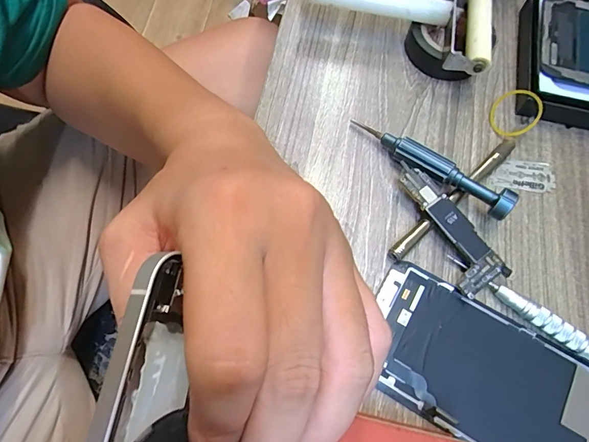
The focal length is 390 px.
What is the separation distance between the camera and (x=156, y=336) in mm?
118

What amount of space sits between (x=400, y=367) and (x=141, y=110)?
0.201 metres

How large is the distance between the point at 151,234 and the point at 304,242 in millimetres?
59

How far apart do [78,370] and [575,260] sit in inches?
17.34

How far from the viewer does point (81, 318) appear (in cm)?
39.0

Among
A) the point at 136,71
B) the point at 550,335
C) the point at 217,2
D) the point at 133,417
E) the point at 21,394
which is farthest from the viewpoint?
the point at 217,2

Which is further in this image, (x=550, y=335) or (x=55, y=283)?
(x=55, y=283)

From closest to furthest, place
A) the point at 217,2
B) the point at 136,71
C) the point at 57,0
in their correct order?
the point at 136,71 < the point at 57,0 < the point at 217,2

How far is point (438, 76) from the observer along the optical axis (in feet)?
0.876

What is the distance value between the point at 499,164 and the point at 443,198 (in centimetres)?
5.3

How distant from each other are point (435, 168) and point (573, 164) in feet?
0.319

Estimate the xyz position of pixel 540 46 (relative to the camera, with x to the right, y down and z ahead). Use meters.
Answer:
(0.164, -0.116, 0.259)

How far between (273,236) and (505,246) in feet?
0.555

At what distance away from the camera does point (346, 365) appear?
0.123 meters

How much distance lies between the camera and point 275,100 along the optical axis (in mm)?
260

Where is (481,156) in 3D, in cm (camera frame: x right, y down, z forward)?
(12.1, -4.2, 25.1)

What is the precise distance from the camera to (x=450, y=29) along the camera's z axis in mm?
263

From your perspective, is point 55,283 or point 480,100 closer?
point 480,100

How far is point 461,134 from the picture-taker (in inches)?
10.02

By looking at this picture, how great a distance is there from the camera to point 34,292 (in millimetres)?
351

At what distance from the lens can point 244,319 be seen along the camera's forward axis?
0.104 m

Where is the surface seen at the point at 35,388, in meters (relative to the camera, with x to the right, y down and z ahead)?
(-0.235, 0.151, 0.351)
